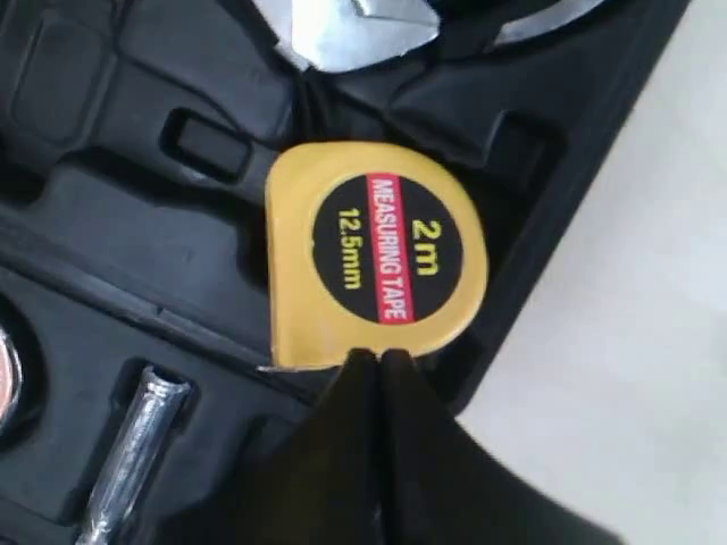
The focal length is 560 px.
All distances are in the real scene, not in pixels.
Report the point-to-point distance between the spot at (x=90, y=204) and the spot at (x=209, y=189). Answer in a sentence. Answer: I get 3.3 cm.
what depth is the spot at (x=374, y=361) at
Tell me briefly. Answer: Around 10.9 cm.
Between the spot at (x=374, y=361) and the spot at (x=569, y=257), what's the distance? Tell me briefly. Answer: Somewhere around 9.2 cm.
How far away from the viewer does the spot at (x=90, y=204) sit? Answer in a sentence. Answer: It's roughly 15.3 cm from the lens.
Depth estimate for the spot at (x=494, y=307), please. Answer in a sentence. Answer: It's roughly 15.5 cm from the lens.
Work out how far the spot at (x=569, y=257) is from the camera's viewpoint. Tell me briefly. Answer: Looks like 17.5 cm.
Depth reading at the spot at (x=209, y=189)? Answer in a sentence. Answer: The spot at (x=209, y=189) sits about 17.0 cm away.
